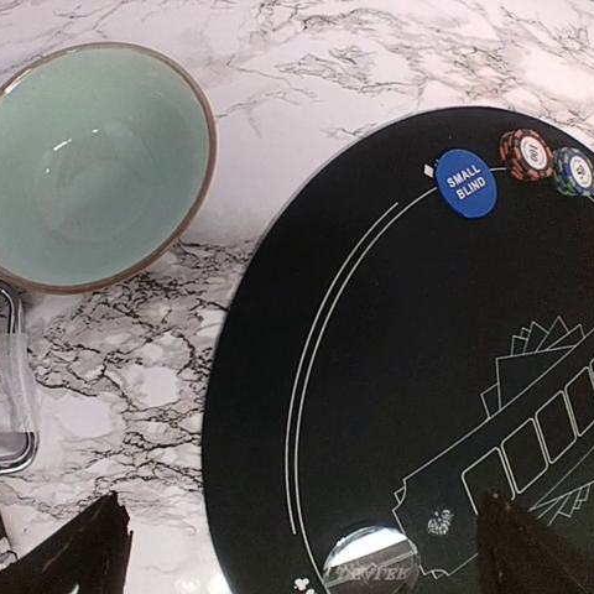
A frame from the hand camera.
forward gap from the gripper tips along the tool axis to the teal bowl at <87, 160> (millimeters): 134
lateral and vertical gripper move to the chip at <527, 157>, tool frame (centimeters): right: 16 and up: 8
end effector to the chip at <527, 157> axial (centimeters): 22
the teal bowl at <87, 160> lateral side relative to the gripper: left
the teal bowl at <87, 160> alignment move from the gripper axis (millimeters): left: 107 and up: 77
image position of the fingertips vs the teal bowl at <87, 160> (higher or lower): lower
